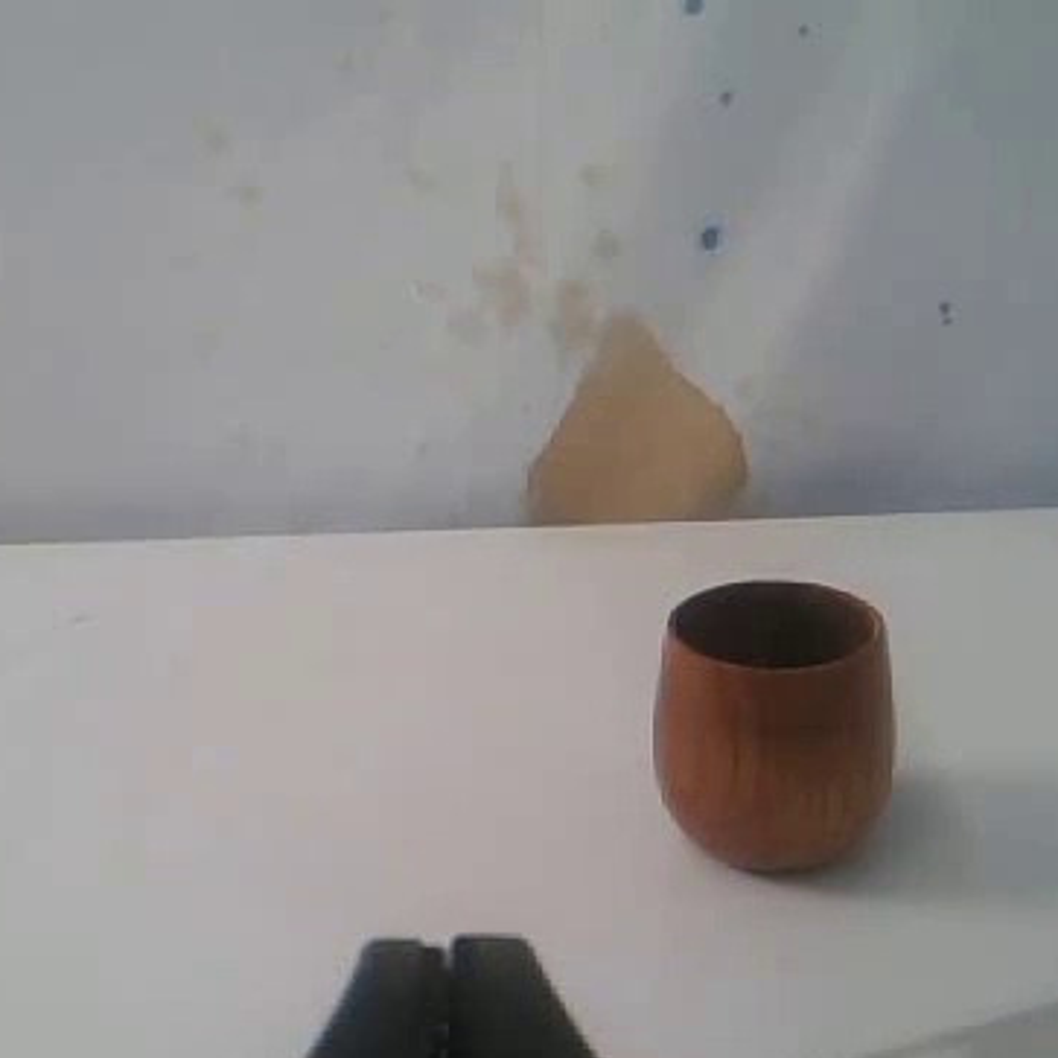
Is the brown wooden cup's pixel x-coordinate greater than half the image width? yes
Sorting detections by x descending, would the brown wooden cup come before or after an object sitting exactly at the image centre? before
